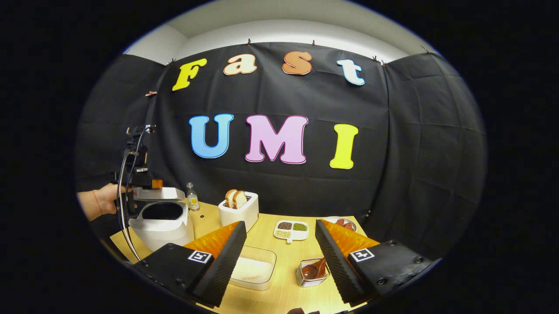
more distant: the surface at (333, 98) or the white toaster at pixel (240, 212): The surface at (333, 98)
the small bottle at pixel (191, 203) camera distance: 65.6 cm
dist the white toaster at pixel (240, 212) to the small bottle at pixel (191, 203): 38.1 cm
